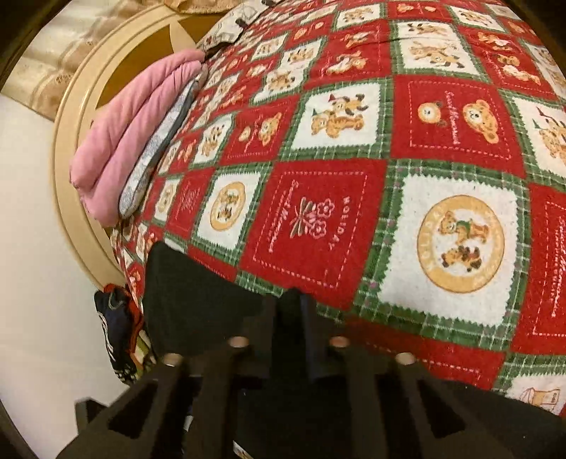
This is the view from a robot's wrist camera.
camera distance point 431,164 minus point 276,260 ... -5 centimetres
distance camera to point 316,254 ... 13 centimetres
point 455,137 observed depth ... 9 centimetres
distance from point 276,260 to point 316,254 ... 3 centimetres
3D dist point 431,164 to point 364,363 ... 11 centimetres
